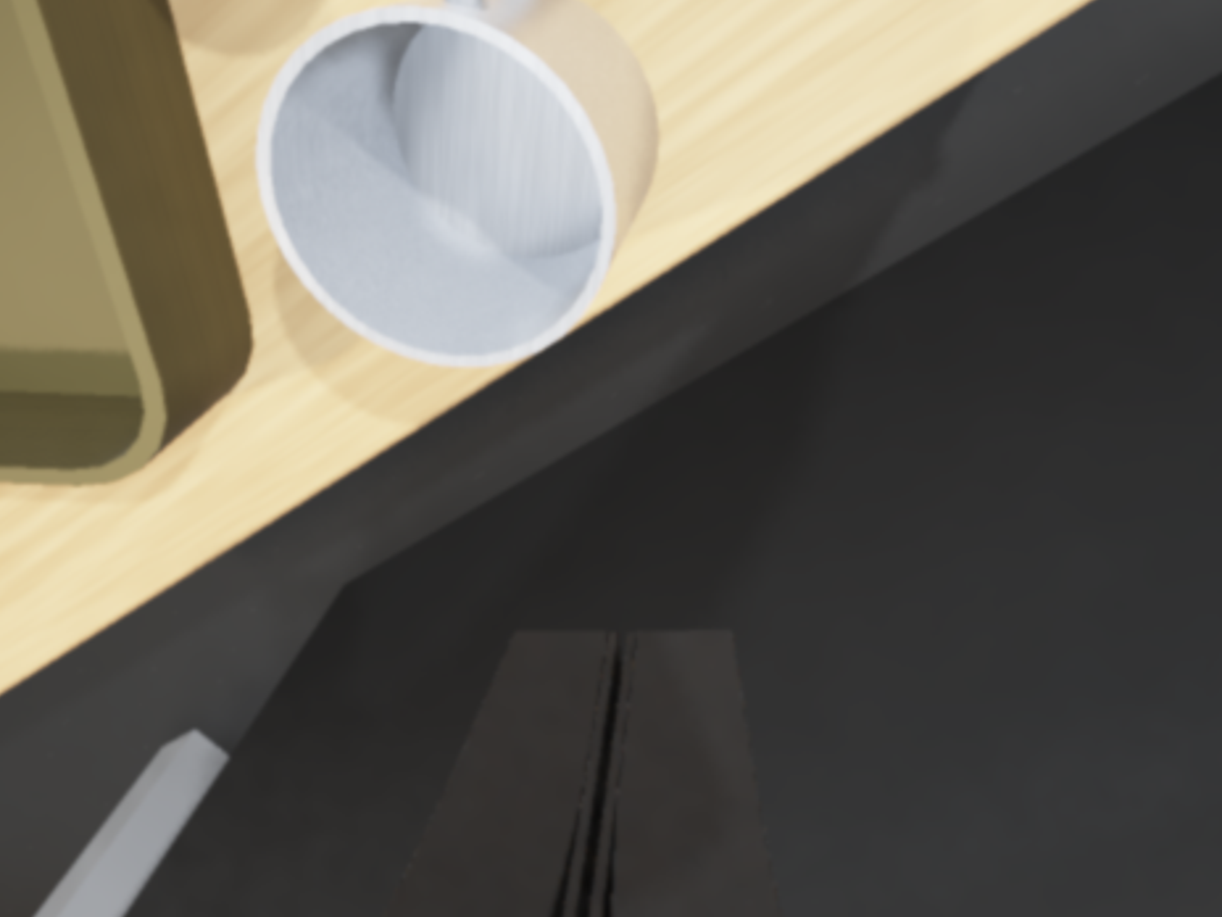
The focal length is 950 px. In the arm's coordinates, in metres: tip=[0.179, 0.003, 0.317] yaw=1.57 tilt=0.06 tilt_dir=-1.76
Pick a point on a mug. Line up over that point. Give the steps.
Mug: pixel (462, 143)
Spot straight below the gripper: (748, 143)
Offset right in the picture ~ -0.091 m
Offset up in the picture ~ 0.000 m
Picture right, in the arm's axes = (cos(yaw), sin(yaw)) = (cos(1.57), sin(1.57)) = (0.001, 1.000)
Picture up, in the arm's axes = (-sin(yaw), cos(yaw)) = (-1.000, 0.001)
Move = offset right * picture right + offset up * picture up = -0.091 * (0.001, 1.000) + 0.000 * (-1.000, 0.001) = (0.000, -0.091) m
Goal = tip + move = (0.179, 0.003) + (0.000, -0.091) = (0.179, -0.088) m
Length of the move = sqrt(0.000**2 + (-0.091)**2) = 0.091 m
Lined up already (within 0.02 m)? 0.091 >= 0.02, so no
